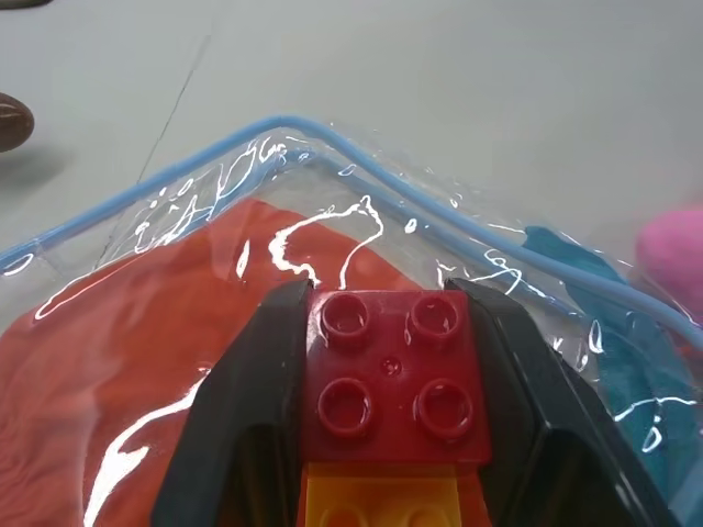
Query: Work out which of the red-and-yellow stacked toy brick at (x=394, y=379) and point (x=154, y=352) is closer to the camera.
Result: the red-and-yellow stacked toy brick at (x=394, y=379)
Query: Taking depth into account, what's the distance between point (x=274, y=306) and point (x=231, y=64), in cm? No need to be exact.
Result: approx. 25 cm
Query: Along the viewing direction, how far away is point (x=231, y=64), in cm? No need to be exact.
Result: approx. 28 cm
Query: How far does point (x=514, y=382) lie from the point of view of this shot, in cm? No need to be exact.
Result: approx. 6 cm
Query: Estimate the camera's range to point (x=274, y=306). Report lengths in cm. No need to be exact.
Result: approx. 8 cm
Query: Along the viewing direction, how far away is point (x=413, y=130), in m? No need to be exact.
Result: approx. 0.20 m
